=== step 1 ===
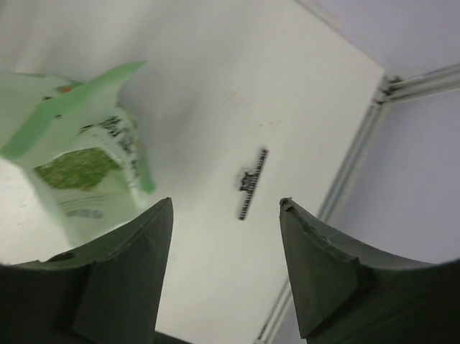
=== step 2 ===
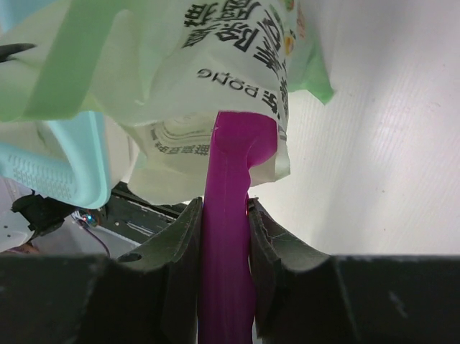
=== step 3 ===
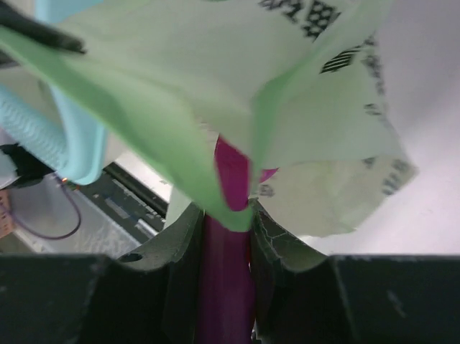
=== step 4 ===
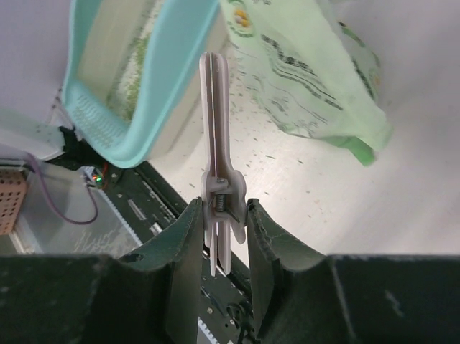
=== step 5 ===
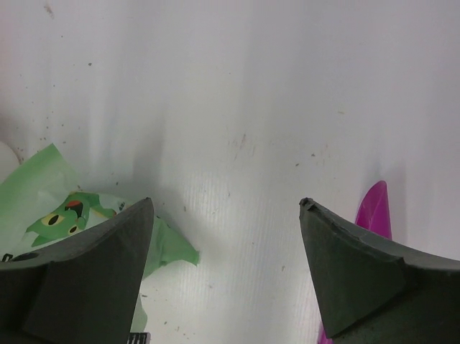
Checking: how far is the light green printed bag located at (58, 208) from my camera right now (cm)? 32.9 centimeters
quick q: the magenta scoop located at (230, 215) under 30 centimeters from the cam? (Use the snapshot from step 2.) yes
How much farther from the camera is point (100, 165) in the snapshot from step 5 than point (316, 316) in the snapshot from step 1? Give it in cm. 36.5 centimeters
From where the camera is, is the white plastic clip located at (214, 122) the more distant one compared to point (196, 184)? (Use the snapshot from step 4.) no
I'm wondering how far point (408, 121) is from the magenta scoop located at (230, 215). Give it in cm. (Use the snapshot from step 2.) 30.1 centimeters
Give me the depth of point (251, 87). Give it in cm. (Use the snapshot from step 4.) 40.1 centimeters
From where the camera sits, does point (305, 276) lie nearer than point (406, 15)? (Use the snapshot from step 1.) yes
